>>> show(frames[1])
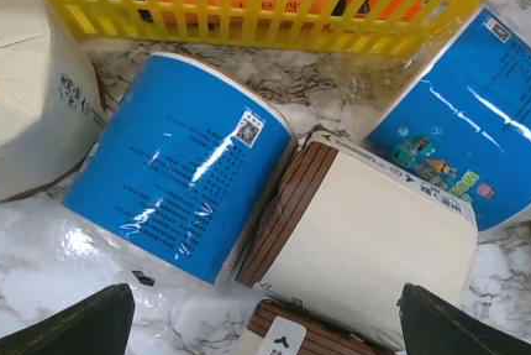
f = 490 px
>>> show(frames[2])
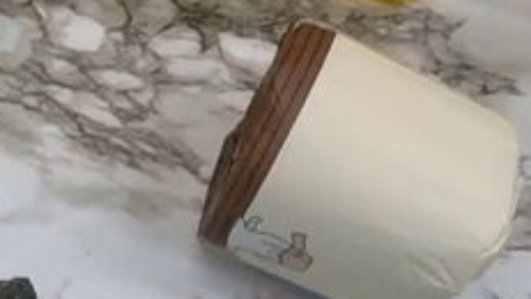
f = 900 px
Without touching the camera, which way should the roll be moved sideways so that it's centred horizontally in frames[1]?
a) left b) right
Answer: a) left
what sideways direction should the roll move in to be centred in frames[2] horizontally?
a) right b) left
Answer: b) left
